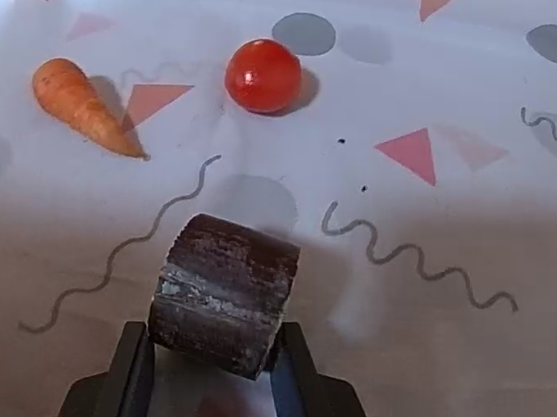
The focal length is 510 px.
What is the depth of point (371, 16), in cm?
23.3
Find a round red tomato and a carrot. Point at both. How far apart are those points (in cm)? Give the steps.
Round red tomato: at (264, 74), depth ≈ 18.1 cm
Carrot: at (59, 82), depth ≈ 18.1 cm
Offset across the image ≈ 7.7 cm
Depth offset = 18.1 - 18.1 = 0.0 cm
Total distance = √(offset across the image² + depth offset²) = √(7.7² + 0.0²) = 7.7 cm
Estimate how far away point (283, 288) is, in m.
0.10
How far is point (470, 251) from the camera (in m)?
0.15
